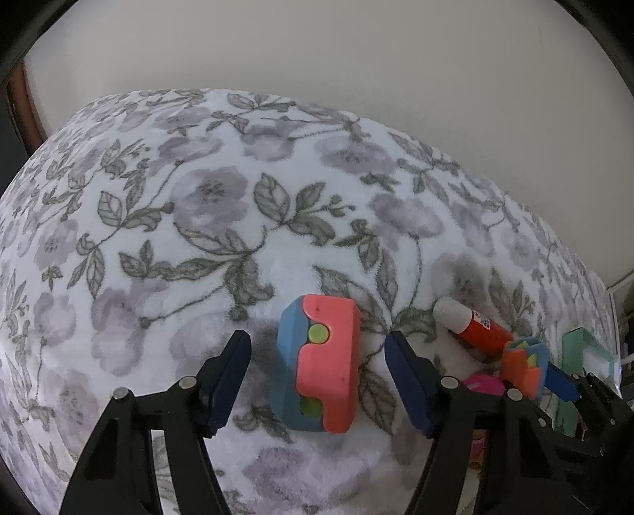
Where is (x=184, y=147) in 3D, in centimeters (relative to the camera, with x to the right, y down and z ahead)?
(-12.6, -11.9, 18.8)

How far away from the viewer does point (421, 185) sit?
20.8cm

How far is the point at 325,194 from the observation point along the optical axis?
0.18m

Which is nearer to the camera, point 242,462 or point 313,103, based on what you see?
point 242,462

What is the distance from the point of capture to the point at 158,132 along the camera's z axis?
196 mm

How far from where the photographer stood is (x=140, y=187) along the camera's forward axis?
161 millimetres

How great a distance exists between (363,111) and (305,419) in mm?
327

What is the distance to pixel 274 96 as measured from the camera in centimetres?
25.1

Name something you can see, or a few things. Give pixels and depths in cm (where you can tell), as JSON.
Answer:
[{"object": "floral blanket", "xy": [205, 221], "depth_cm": 15.6}, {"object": "plain pale wall", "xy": [356, 60]}]

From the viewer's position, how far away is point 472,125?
220mm

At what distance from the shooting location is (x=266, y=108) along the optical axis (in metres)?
0.23

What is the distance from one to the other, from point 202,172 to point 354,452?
227 mm

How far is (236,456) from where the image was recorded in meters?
0.10

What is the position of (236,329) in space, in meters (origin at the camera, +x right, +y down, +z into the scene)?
(-0.044, 0.032, 0.129)

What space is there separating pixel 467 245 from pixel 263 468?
22.5cm

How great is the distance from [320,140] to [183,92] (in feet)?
0.80

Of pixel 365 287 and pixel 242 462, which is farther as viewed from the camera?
pixel 365 287

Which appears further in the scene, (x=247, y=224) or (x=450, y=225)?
(x=450, y=225)
